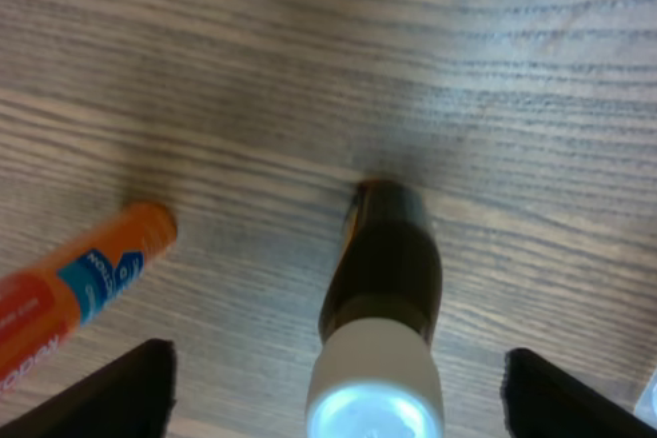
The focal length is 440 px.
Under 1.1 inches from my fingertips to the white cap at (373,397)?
yes
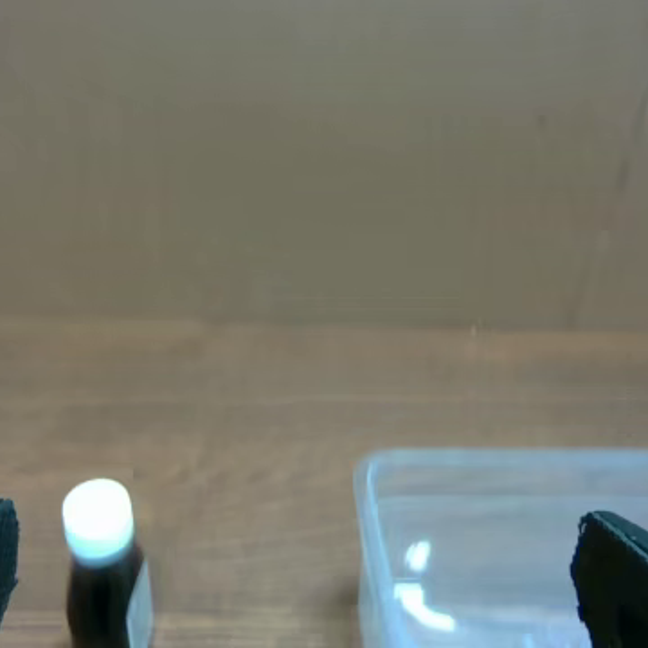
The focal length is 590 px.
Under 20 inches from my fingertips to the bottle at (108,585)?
yes
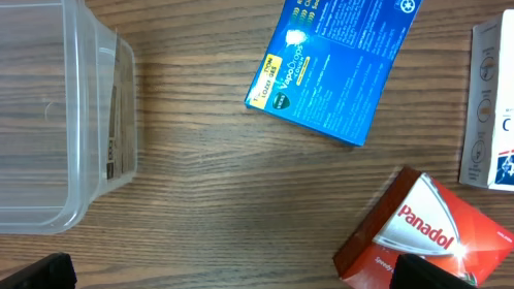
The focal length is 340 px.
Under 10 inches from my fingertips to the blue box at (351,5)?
yes
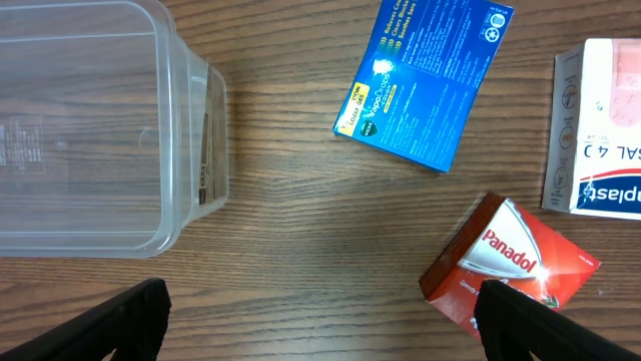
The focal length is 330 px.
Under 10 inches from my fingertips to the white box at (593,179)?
yes
